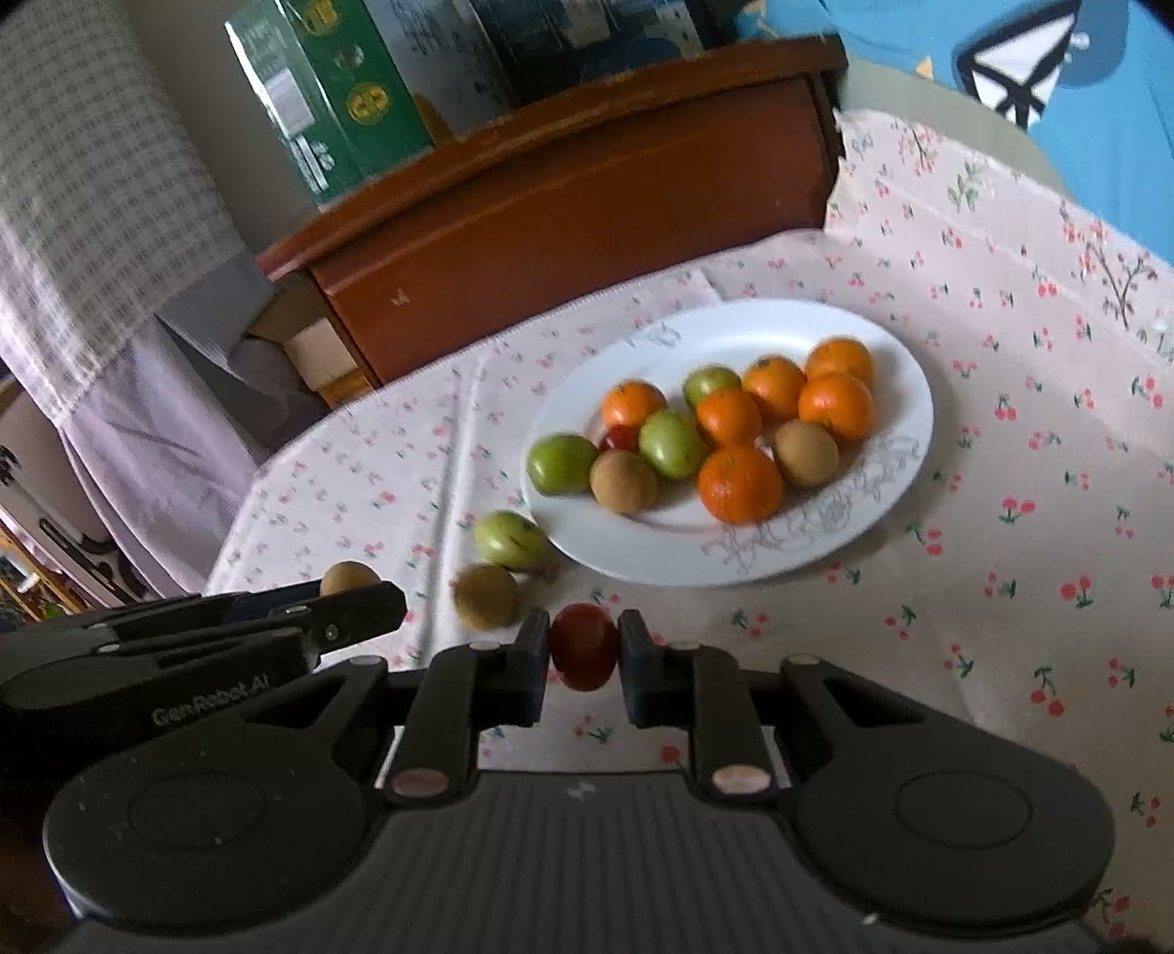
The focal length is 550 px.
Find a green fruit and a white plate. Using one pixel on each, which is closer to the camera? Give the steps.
Green fruit: pixel (560, 461), depth ≈ 24.0 cm
White plate: pixel (674, 544), depth ≈ 21.3 cm
Compare the depths: 21.3 < 24.0
Closer: white plate
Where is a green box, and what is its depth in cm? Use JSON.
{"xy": [315, 61], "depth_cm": 26.8}
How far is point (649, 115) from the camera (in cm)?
32.4
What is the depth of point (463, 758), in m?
0.062
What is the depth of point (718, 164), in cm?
35.2
